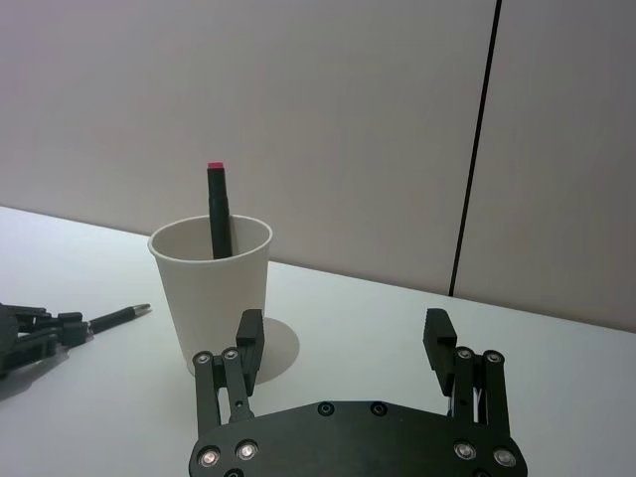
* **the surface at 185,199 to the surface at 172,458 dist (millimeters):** 347
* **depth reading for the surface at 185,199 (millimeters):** 520
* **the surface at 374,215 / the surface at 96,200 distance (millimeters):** 424
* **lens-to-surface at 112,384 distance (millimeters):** 301
